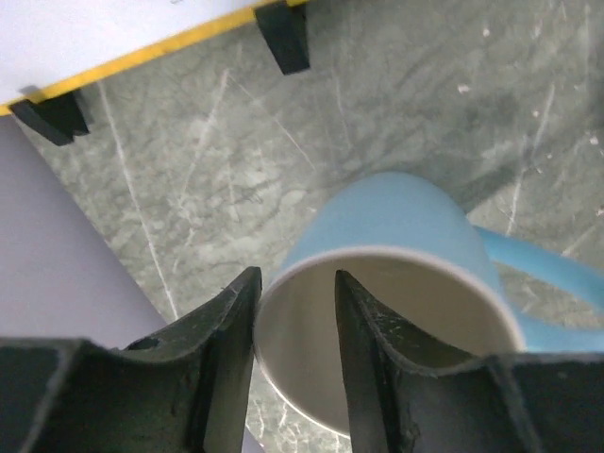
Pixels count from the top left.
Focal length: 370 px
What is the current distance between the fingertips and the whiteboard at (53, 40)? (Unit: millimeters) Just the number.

156

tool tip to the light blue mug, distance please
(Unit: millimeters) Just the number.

50

